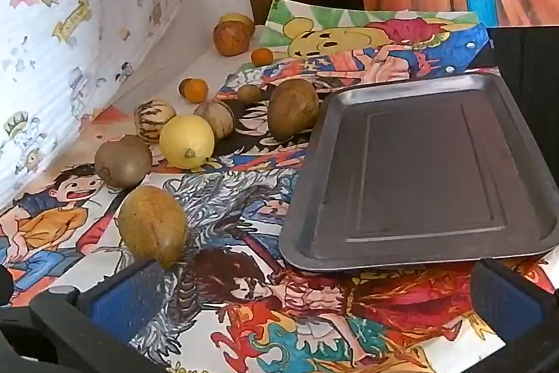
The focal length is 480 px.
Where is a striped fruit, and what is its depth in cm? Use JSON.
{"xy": [216, 117], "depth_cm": 50.1}
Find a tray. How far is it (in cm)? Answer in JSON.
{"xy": [428, 183], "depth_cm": 38.3}
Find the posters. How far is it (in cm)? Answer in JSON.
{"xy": [311, 320], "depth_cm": 27.9}
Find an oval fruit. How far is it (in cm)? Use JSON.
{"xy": [151, 225], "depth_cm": 32.2}
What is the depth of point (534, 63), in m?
1.022
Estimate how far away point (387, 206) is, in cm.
36.8
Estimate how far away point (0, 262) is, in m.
0.350
